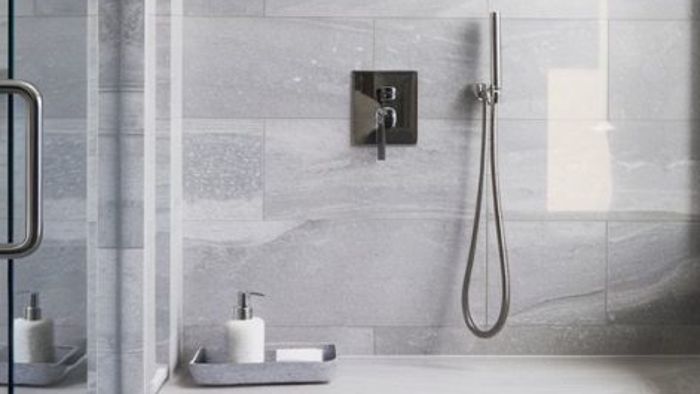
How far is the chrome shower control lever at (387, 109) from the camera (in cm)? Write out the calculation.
Edge pixels: (384, 70), (383, 159)
Physical size ~ 23.4 cm
Size in pixels = sqrt((384 - 383)**2 + (159 - 70)**2) = 89 px
Focal length ~ 1200 px
Distance = focal length * physical size / size in pixels = 1200 * 23.4 / 89 = 315.5 cm
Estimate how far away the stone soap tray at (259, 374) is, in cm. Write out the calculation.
Edge pixels: (185, 367), (335, 363)
Physical size ~ 36.1 cm
Size in pixels = sqrt((335 - 185)**2 + (367 - 363)**2) = 150 px
Distance = focal length * physical size / size in pixels = 1200 * 36.1 / 150 = 288.8 cm
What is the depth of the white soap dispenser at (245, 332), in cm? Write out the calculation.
Edge pixels: (245, 291), (245, 365)
Physical size ~ 18.1 cm
Size in pixels = 365 - 291 = 74 px
Distance = focal length * physical size / size in pixels = 1200 * 18.1 / 74 = 293.5 cm
